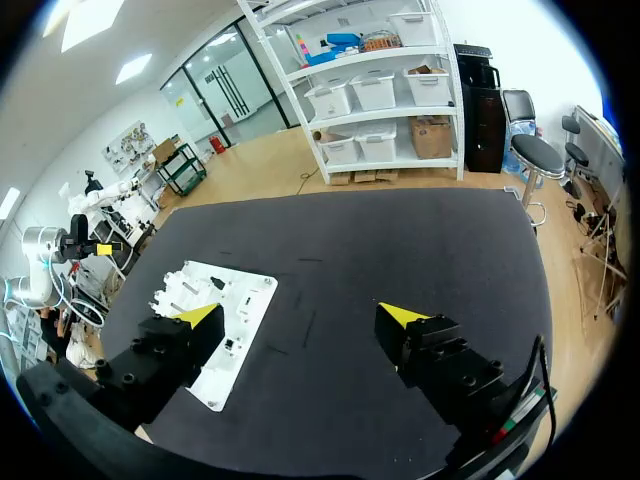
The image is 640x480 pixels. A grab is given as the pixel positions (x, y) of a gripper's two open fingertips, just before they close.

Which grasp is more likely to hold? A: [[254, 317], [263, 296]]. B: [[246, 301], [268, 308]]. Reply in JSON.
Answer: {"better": "B", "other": "too_narrow"}

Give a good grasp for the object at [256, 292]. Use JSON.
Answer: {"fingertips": [[242, 295], [272, 319]]}

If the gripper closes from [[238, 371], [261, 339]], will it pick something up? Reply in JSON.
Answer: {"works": false, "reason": "misses"}

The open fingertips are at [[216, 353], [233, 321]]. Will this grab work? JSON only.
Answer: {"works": false, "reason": "misses"}

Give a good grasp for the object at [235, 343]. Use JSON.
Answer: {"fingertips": [[233, 359], [242, 334]]}

